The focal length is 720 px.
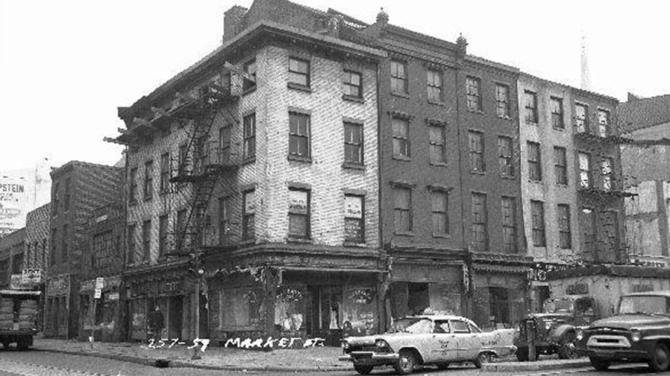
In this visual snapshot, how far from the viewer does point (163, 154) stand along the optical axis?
38562 mm

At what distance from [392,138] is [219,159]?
8.04 m

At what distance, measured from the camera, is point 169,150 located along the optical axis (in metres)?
37.9

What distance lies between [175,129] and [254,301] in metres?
12.4

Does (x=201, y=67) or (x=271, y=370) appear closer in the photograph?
(x=271, y=370)

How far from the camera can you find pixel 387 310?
104 feet

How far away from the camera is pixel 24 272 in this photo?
44094mm

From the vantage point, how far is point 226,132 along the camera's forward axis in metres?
32.8

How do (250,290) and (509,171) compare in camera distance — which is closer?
(250,290)

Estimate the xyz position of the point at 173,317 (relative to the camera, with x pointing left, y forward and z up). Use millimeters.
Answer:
(8121, 36281, -6523)

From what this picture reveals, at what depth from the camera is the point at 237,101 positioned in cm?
3191

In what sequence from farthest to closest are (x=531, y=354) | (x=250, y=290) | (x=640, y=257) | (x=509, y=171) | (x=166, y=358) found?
(x=640, y=257), (x=509, y=171), (x=250, y=290), (x=166, y=358), (x=531, y=354)

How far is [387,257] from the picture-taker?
31.8 meters

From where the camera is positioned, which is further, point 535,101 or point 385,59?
point 535,101

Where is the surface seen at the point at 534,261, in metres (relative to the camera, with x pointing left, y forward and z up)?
(-10.39, 37.47, -3.84)

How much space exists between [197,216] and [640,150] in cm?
3444

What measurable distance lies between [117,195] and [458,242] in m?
23.7

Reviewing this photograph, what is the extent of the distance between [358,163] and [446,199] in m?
5.60

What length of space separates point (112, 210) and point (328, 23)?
18919 millimetres

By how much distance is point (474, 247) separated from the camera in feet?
116

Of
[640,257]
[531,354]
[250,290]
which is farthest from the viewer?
[640,257]

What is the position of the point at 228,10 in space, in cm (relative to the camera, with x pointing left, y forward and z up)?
(573, 3881, 955)

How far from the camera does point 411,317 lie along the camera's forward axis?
20.0 metres
